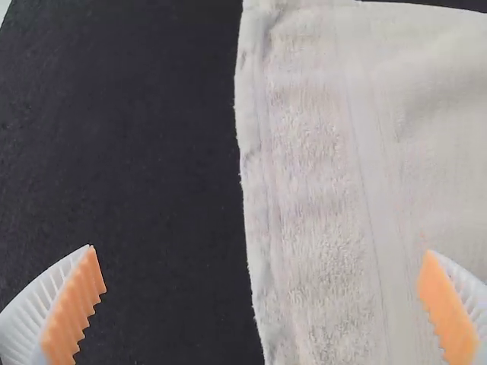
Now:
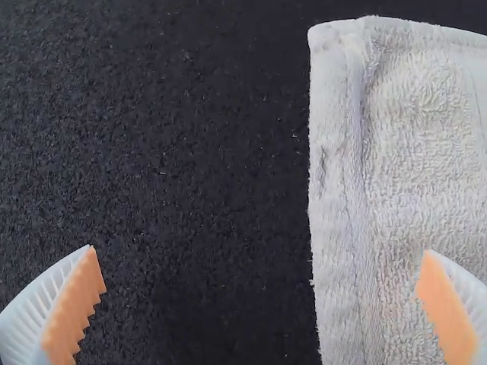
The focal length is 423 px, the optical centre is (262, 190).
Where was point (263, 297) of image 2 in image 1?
[210, 115]
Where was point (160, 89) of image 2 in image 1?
[163, 29]
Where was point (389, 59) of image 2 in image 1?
[285, 14]
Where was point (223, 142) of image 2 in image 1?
[194, 51]
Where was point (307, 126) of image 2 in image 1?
[237, 44]
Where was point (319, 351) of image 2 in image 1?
[238, 140]
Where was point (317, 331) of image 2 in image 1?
[237, 131]
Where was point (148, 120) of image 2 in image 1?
[157, 43]
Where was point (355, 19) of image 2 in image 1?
out of view
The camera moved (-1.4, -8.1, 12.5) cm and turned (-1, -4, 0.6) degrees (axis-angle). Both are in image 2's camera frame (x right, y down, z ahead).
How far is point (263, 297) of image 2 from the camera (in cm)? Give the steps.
In image 1: (210, 115)
Lens distortion: small
Without the rotation = (210, 115) rotated by (1, 4, -0.6) degrees = (239, 108)
Disparity in y = 108 - 297 = -189 px
Pixels from centre = 108 - 190 = -82 px
Depth = (focal length * move down - pixels from centre * move ahead) / disparity = (423 * (-8.1) - (-82) * 12.5) / (-189) = (-3426.3 - (-1025)) / (-189) = -2401.3 / (-189) = 12.7 cm
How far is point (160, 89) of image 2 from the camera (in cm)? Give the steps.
In image 1: (163, 29)
Lens distortion: too large to triangulate
Depth: about 14.8 cm
